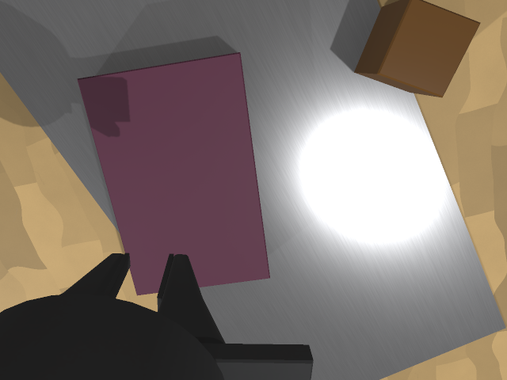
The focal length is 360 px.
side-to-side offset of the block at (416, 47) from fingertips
right: 13.9 centimetres
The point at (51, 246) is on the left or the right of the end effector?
left
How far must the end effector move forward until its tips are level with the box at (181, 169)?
10.3 centimetres
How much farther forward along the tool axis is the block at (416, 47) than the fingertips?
9.2 centimetres
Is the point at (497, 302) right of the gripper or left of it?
right
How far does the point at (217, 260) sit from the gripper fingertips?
12.1 centimetres
